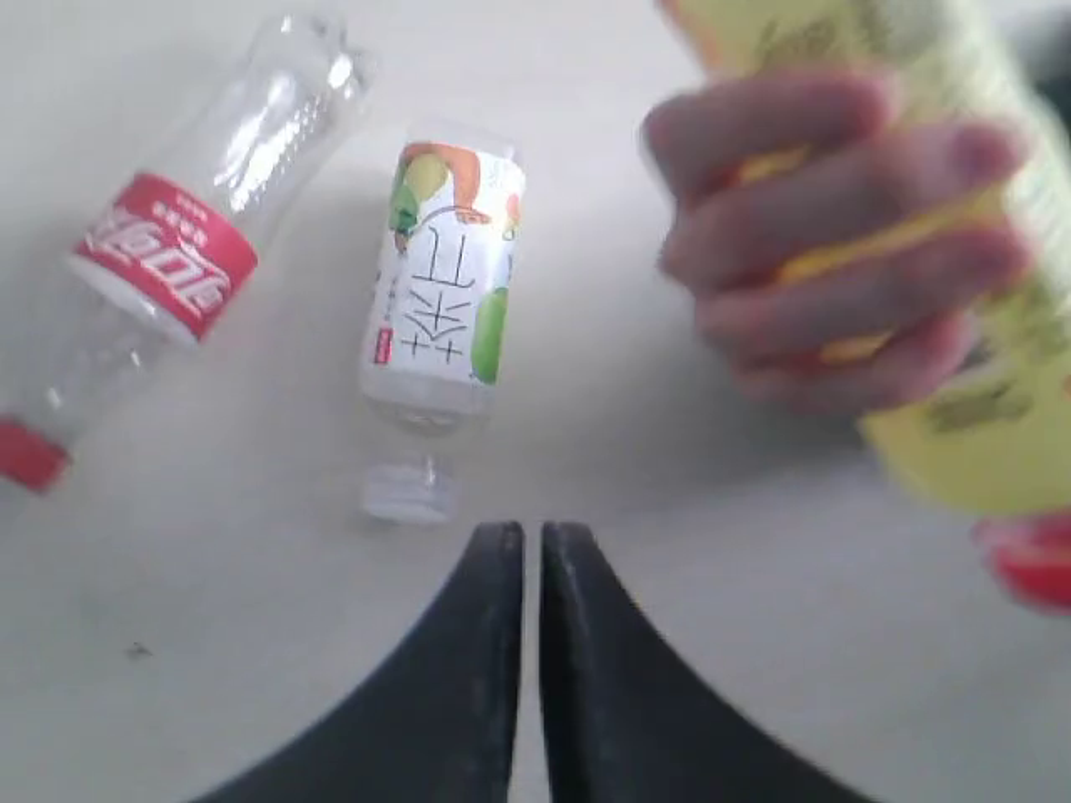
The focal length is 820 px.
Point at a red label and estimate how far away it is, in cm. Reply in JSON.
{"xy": [161, 241], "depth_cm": 34.1}
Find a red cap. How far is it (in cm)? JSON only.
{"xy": [30, 460], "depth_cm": 32.8}
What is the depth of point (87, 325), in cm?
38.4
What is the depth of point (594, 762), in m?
0.06
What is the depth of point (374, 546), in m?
0.39
